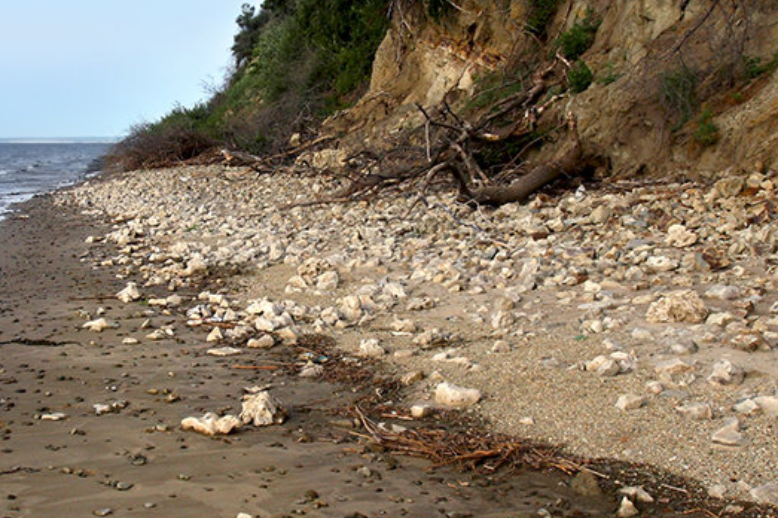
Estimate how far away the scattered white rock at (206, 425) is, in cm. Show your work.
Endpoints: (180, 422), (240, 426)
True size ≈ 34.4 cm
Apparent size = √((240 − 180)² + (426 − 422)²) = 60 px
Focal length ≈ 950 px
Depth = focal length × true size / apparent size = 950 × 34.4 / 60 = 544.7 cm
